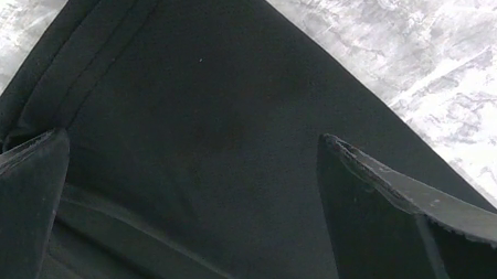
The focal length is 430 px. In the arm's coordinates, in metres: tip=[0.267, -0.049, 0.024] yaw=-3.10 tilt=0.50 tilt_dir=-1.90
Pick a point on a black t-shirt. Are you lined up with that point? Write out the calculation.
Black t-shirt: pixel (221, 77)
Where the gripper would land: (184, 120)
Gap right in the image ≈ 0.014 m
Gap up in the image ≈ 0.017 m
Image right, in the arm's axes = (cos(yaw), sin(yaw)) = (cos(-3.10), sin(-3.10)) = (-0.999, -0.042)
Image up, in the arm's axes = (-sin(yaw), cos(yaw)) = (0.042, -0.999)
Move = gap right · image right + gap up · image up = 0.014 · (-0.999, -0.042) + 0.017 · (0.042, -0.999) = (-0.013, -0.018) m
New position = tip + move = (0.267, -0.049) + (-0.013, -0.018) = (0.254, -0.067) m
Distance to move = √((-0.013)² + (-0.018)²) = 0.022 m
Lined up (within 0.02 m)? 0.022 ≥ 0.02, so no
